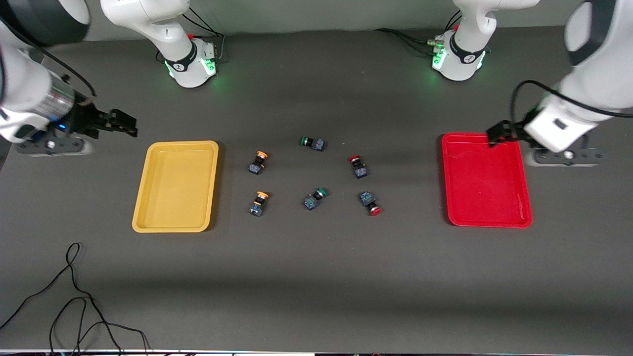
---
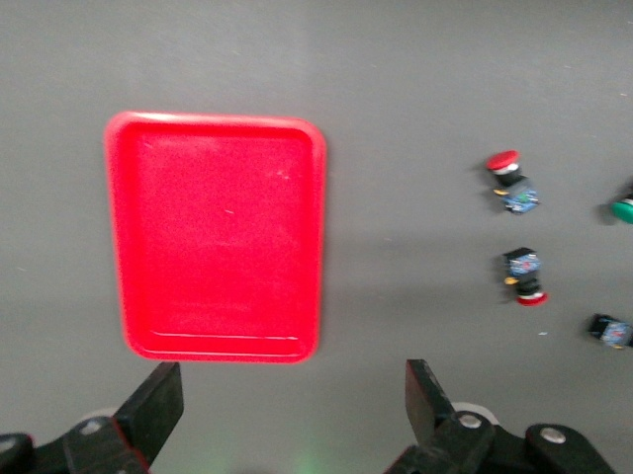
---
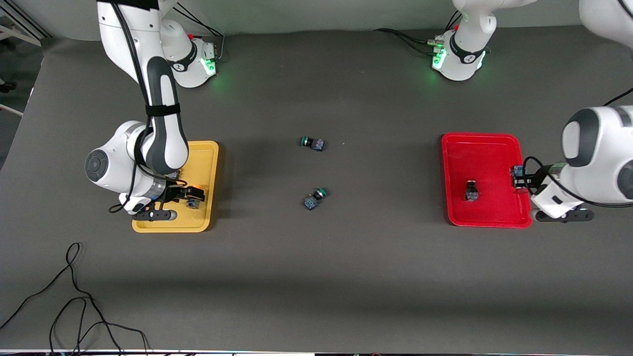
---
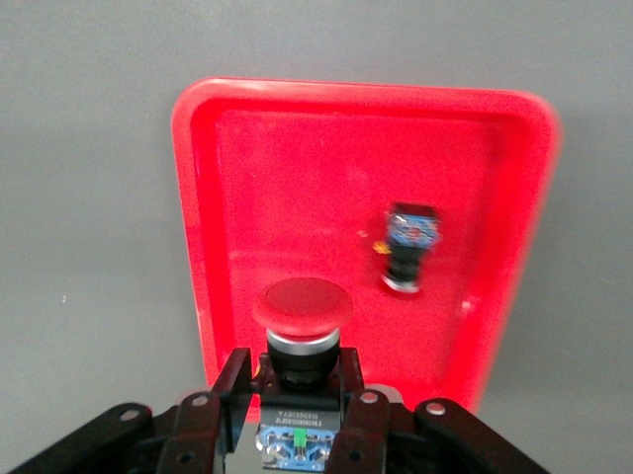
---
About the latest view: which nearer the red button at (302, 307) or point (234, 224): The red button at (302, 307).
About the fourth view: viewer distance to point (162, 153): 29.9 cm.
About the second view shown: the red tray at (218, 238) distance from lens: 51.7 cm.
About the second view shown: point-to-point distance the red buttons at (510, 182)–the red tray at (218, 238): 38.7 cm.
